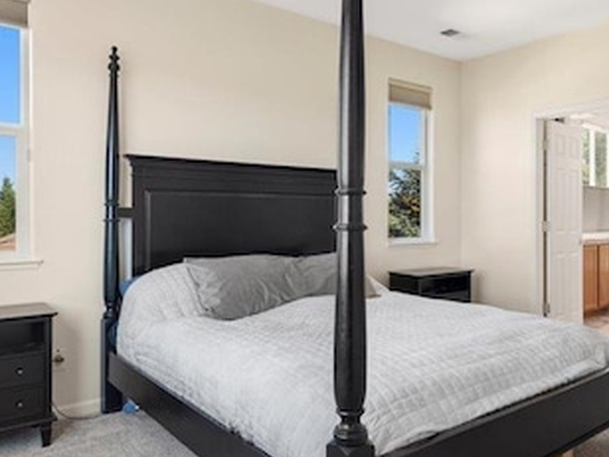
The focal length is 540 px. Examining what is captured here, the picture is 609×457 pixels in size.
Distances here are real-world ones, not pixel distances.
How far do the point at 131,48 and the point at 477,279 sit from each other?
358 cm

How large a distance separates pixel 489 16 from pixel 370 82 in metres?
1.09

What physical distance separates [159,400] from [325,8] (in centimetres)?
295

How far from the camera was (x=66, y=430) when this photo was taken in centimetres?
310

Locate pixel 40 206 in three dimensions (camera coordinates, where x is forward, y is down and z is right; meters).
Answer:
(3.22, -0.12, -1.46)

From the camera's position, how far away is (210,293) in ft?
9.75

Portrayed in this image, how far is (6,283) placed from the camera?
3129 mm

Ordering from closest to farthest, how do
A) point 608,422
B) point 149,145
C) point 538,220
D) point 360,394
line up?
point 360,394
point 608,422
point 149,145
point 538,220

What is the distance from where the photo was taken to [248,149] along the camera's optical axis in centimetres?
395

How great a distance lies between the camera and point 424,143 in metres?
5.12

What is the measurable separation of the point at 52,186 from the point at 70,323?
0.79 m

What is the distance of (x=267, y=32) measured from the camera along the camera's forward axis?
13.2ft

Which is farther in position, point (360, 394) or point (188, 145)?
point (188, 145)

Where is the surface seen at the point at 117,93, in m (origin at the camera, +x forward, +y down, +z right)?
(3.40, -0.81, -1.10)

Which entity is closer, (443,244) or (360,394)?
(360,394)

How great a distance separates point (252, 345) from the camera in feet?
7.33

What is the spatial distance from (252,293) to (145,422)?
0.95m

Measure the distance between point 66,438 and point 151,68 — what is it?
2.20 meters

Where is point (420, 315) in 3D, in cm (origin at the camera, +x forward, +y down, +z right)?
(281, 46, 62)

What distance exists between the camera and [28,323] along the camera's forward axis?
2.96 m

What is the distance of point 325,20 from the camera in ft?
14.1

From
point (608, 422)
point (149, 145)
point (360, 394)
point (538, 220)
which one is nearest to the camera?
point (360, 394)

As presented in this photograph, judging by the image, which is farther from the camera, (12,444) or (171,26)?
(171,26)
